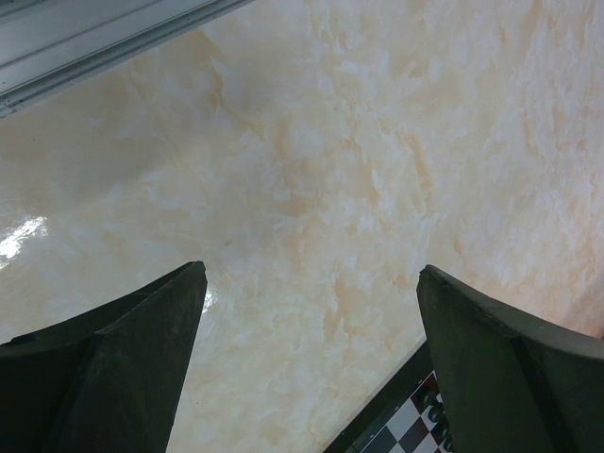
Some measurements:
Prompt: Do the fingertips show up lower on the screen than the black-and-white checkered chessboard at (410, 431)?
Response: no

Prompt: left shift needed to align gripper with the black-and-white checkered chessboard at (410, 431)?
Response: no

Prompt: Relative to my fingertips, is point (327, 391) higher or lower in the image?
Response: lower

